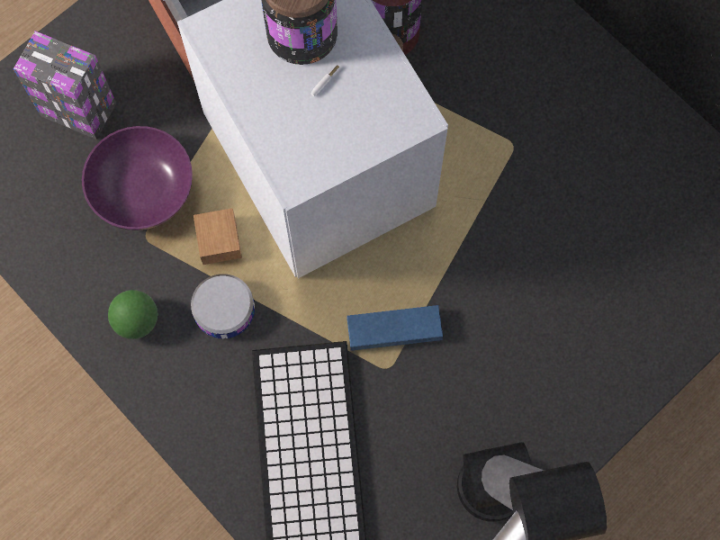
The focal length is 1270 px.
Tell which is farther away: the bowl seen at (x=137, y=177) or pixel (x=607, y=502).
Pixel (x=607, y=502).
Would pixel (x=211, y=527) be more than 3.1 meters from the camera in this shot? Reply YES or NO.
NO.
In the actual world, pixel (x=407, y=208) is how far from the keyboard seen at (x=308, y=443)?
0.35 meters.
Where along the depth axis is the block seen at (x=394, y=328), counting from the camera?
1.73 meters.
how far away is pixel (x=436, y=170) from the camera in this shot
1.67 meters.
